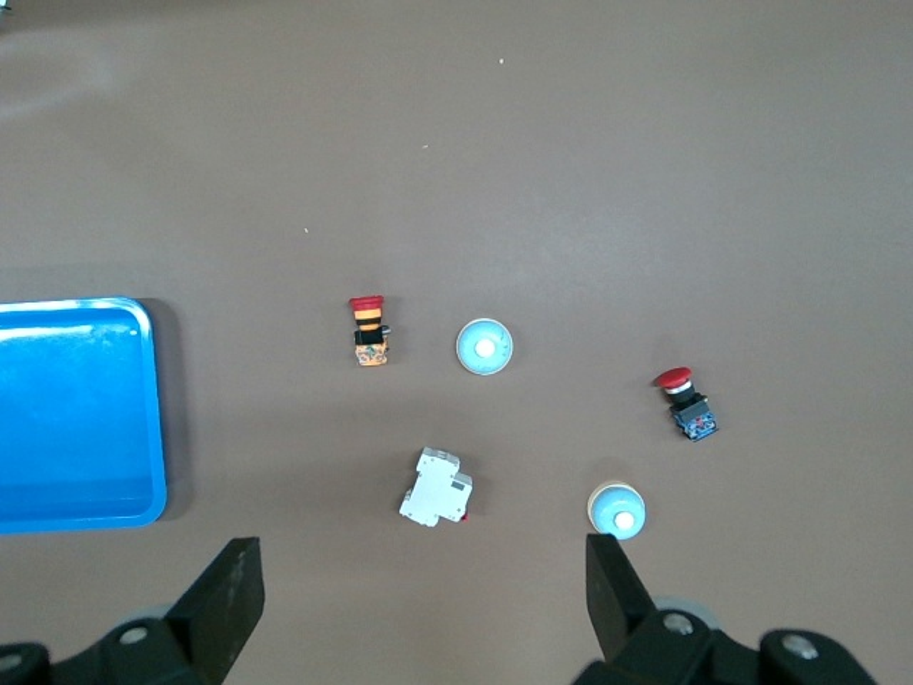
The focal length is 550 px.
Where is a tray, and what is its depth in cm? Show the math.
Position in the image: (80, 424)
Opposite edges: (72, 301), (84, 529)
Span in pixels = sqrt((84 - 72)**2 + (529 - 301)**2) = 228 px
True span ~ 26.3 cm
Depth = focal length * true span / span in pixels = 550 * 26.3 / 228 = 63.4 cm
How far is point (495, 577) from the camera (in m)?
0.657
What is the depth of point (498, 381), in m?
0.643
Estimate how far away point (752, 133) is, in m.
0.620
